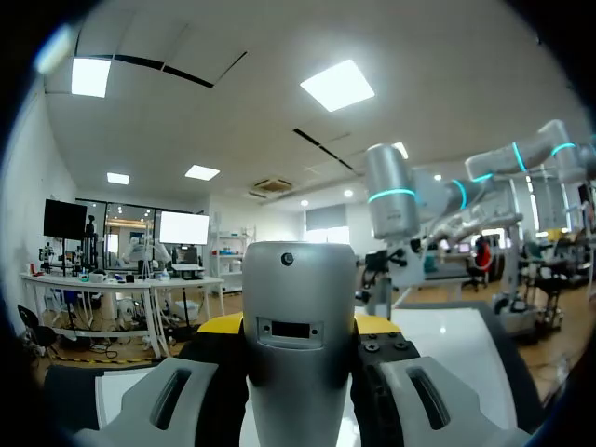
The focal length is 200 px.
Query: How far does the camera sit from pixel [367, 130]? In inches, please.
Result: 96.6 in
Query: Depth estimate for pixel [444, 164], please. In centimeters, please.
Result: 317.3 cm
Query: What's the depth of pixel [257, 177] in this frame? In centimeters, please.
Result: 404.6 cm
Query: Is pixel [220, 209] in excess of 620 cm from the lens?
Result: No
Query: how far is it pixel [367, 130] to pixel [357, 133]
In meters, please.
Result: 0.164 m
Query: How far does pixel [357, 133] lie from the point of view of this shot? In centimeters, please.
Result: 255.2 cm
